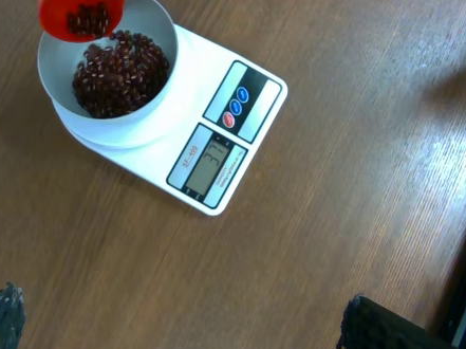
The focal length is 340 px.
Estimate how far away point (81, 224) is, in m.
0.354
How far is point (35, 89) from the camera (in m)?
0.380
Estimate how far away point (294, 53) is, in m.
0.361
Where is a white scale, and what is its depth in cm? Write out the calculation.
Position in the image: (210, 121)
Edges: (130, 171), (203, 38)
Apparent size = √((203 - 130)² + (171 - 38)²) = 152 px
True size ≈ 15.3 cm
Depth = focal length · true size / apparent size = 340 · 15.3 / 152 = 34.2 cm
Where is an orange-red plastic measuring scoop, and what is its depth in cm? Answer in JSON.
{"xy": [55, 15], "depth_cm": 23.4}
